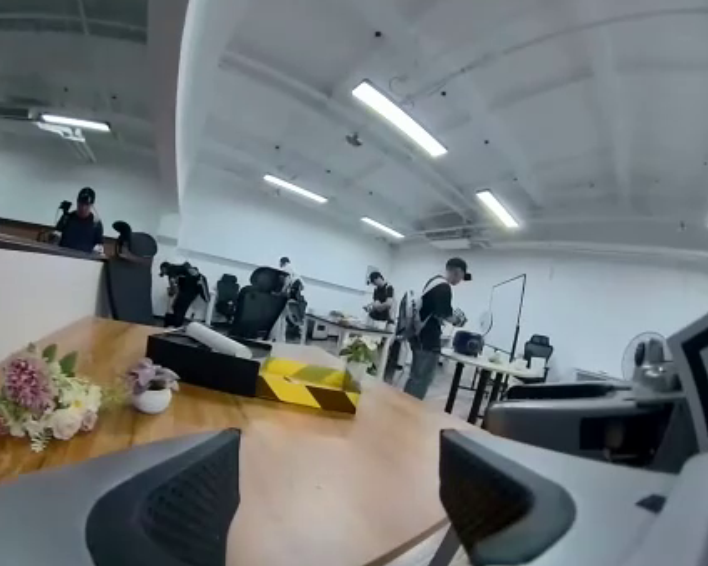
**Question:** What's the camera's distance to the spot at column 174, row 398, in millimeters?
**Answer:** approx. 356 mm

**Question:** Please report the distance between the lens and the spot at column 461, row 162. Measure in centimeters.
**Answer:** approx. 383.3 cm

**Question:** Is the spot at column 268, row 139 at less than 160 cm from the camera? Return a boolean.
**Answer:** false

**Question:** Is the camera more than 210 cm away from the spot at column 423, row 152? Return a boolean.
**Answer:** true

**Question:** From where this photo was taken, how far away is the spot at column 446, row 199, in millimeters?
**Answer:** approx. 4517 mm

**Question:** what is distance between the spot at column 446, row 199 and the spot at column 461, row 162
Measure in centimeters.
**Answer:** approx. 80.0 cm

